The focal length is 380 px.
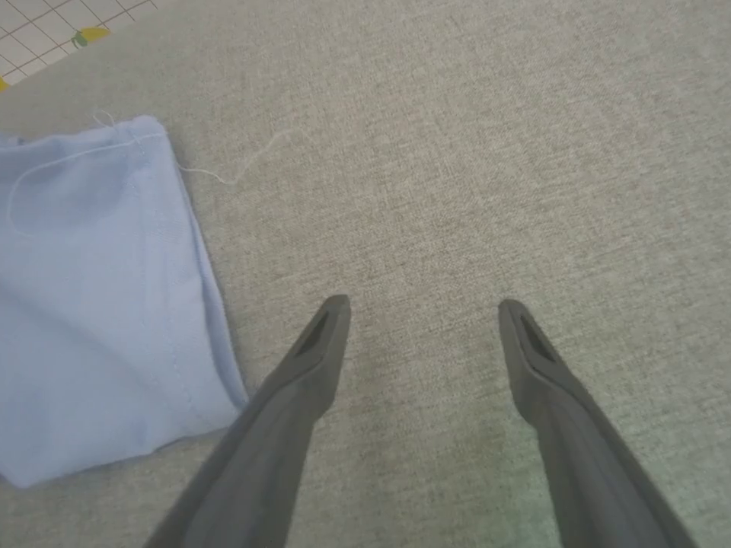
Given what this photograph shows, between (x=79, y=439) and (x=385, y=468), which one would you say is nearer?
(x=385, y=468)

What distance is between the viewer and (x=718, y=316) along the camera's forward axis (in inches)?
3.58

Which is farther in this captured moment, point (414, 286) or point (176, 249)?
point (176, 249)

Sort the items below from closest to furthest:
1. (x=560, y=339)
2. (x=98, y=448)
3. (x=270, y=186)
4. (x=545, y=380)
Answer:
1. (x=545, y=380)
2. (x=560, y=339)
3. (x=98, y=448)
4. (x=270, y=186)

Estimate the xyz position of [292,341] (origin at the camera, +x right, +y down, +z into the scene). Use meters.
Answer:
(-0.022, 0.021, 0.121)

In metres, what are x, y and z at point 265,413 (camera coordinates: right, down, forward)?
(-0.018, 0.026, 0.072)

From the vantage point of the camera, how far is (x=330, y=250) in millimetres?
129

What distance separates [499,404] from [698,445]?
0.050 m

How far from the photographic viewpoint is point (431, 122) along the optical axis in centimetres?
13.6

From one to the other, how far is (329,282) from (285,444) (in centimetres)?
6.1

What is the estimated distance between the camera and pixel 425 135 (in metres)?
0.135

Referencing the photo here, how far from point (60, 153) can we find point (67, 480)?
0.117 meters

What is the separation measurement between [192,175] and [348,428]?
121 mm

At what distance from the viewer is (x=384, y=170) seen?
0.134m

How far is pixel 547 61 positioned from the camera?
132 millimetres

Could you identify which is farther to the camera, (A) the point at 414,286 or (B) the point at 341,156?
(B) the point at 341,156

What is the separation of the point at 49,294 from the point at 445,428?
139 millimetres

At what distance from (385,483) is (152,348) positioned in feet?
0.266

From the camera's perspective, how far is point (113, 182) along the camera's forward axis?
0.155 m

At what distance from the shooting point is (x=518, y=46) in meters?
0.138

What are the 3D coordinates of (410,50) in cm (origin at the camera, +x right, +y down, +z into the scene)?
(1.9, -9.3, 15.3)

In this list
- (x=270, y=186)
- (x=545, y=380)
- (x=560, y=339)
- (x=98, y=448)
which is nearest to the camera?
(x=545, y=380)

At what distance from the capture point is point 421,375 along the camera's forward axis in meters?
0.107
